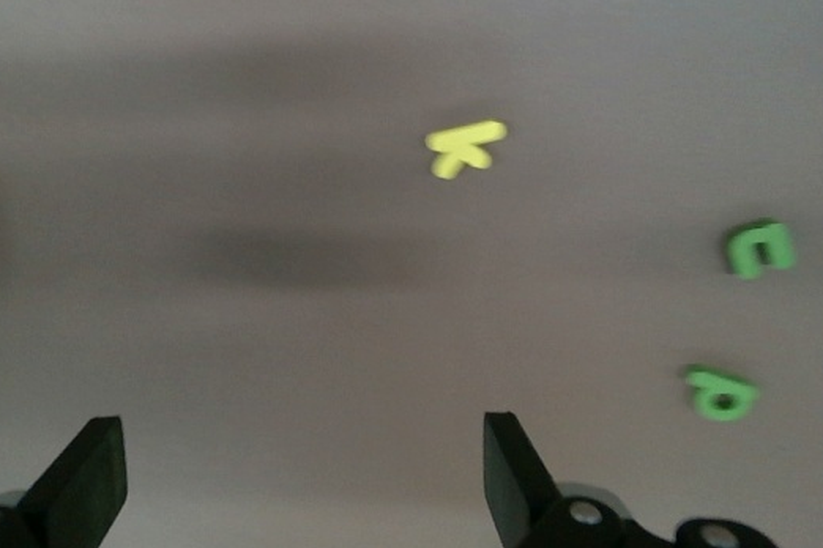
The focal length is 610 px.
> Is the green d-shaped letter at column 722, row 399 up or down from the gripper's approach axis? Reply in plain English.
To aim directly at the green d-shaped letter at column 722, row 399, the end effector must shift, in its own frame, down.
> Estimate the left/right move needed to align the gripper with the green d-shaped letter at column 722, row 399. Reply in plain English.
Roughly 207 millimeters to the right for the green d-shaped letter at column 722, row 399.
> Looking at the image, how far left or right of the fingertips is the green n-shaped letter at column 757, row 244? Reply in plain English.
Something like 205 millimeters to the right.
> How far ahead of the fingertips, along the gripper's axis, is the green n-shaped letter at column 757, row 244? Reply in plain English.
Approximately 121 millimeters.
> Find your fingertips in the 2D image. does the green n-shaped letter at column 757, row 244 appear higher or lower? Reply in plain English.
In the 2D image, the green n-shaped letter at column 757, row 244 appears higher than the fingertips.
